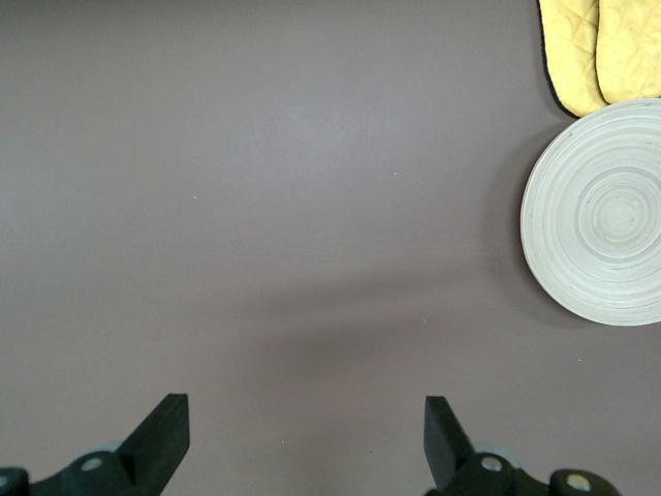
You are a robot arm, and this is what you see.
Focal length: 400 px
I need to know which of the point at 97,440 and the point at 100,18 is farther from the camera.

point at 97,440

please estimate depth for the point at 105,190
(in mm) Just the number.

556

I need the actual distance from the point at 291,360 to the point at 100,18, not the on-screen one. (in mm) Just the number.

531

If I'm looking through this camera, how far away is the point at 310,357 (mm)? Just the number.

588

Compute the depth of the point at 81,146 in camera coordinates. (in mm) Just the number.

547

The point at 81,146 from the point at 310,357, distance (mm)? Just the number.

436

